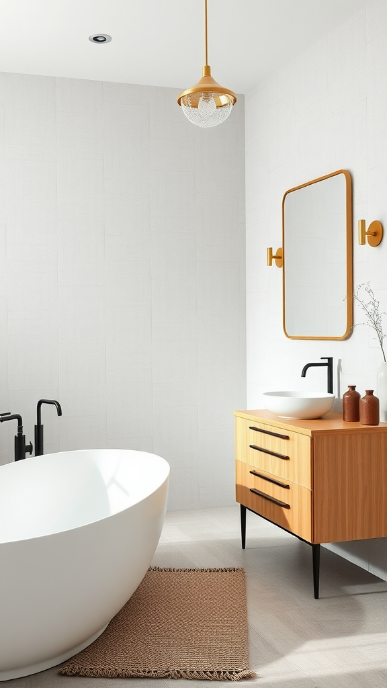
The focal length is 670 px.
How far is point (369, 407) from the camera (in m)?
3.102
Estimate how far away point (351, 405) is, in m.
3.234
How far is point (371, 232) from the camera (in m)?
3.314
